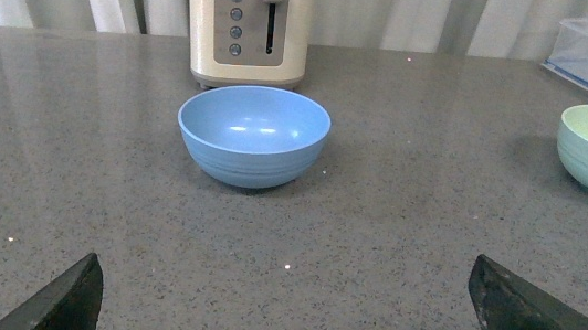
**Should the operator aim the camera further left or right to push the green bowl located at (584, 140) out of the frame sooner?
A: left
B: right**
A

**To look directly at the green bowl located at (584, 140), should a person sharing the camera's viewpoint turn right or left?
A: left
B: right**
B

